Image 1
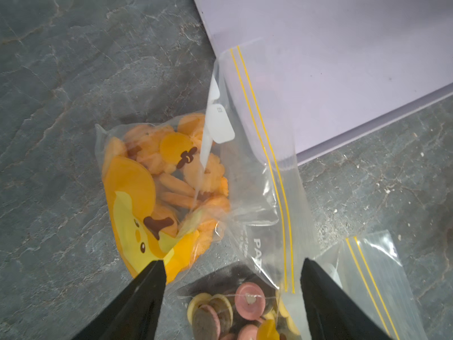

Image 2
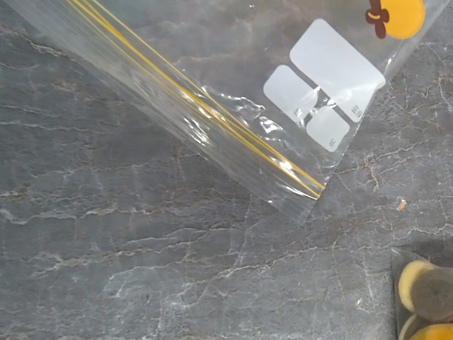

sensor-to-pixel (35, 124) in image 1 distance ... 20.1 cm
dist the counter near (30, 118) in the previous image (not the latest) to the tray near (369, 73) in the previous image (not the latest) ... 38.0 cm
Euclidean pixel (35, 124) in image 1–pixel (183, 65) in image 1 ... 16.4 cm
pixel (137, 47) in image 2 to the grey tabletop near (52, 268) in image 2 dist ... 10.7 cm
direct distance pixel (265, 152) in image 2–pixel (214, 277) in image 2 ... 6.9 cm
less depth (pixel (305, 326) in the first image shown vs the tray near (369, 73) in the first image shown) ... pixel (305, 326) in the first image shown
